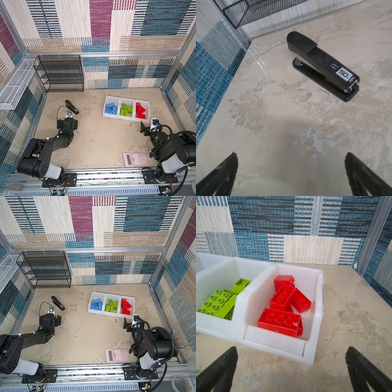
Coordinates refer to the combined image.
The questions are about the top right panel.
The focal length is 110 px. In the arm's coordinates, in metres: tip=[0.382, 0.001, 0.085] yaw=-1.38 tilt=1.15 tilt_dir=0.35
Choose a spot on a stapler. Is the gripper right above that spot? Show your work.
Stapler: pixel (321, 66)
Going straight down, the gripper lands at: (308, 167)
Gap right in the picture ~ 0.046 m
Gap up in the picture ~ 0.118 m
Picture right, in the arm's axes = (cos(yaw), sin(yaw)) = (cos(-1.38), sin(-1.38)) = (0.190, -0.982)
Picture up, in the arm's axes = (-sin(yaw), cos(yaw)) = (0.982, 0.190)
Move = gap right * picture right + gap up * picture up = 0.046 * (0.190, -0.982) + 0.118 * (0.982, 0.190) = (0.125, -0.023) m
Goal = tip + move = (0.382, 0.001) + (0.125, -0.023) = (0.507, -0.022) m
Distance to move = sqrt(0.125**2 + (-0.023)**2) = 0.127 m
Lined up (within 0.02 m)? 0.127 >= 0.02, so no
